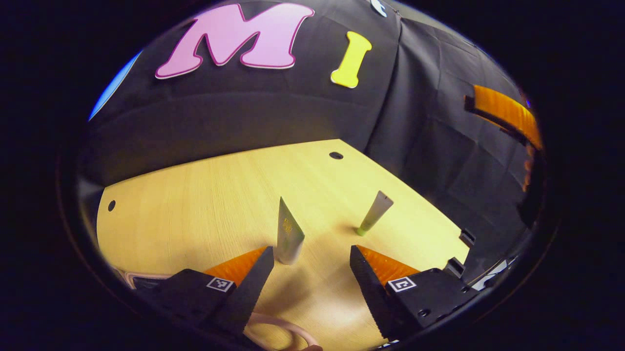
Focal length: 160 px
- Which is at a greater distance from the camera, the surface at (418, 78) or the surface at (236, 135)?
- The surface at (418, 78)
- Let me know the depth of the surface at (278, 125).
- 0.456 meters
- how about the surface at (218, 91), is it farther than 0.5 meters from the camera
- No
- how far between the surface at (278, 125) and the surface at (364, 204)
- 0.371 meters
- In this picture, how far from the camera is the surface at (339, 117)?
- 0.576 meters
